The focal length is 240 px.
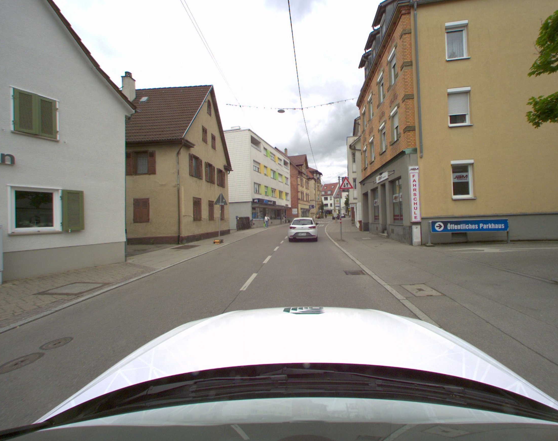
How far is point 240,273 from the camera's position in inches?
269

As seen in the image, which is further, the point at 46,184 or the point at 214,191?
the point at 214,191

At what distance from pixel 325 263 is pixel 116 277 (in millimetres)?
5827

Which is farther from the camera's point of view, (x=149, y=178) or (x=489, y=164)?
(x=149, y=178)

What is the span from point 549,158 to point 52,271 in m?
18.3

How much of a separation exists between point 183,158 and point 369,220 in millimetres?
14585

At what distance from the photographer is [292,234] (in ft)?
45.3

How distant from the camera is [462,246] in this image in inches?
361

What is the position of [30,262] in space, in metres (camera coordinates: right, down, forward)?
(-6.51, 1.09, 7.11)

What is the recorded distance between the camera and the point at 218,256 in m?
10.1

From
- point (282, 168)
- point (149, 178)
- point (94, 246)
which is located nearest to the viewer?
point (94, 246)

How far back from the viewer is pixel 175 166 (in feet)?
46.4

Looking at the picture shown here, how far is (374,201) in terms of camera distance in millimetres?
17318

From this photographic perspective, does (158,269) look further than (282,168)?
No

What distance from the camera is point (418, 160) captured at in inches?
416

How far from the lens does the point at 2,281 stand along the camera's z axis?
6.39 meters

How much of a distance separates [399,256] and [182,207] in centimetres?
1168

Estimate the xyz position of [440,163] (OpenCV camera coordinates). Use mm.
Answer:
(7302, -2542, 10360)

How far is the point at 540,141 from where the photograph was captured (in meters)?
9.45

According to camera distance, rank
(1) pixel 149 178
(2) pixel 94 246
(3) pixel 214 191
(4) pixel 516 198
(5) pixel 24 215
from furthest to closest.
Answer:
1. (3) pixel 214 191
2. (1) pixel 149 178
3. (4) pixel 516 198
4. (2) pixel 94 246
5. (5) pixel 24 215

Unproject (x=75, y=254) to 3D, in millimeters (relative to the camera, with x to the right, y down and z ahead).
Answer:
(-5995, 998, 7876)

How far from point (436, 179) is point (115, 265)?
42.6 ft

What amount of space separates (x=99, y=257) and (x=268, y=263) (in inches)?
212
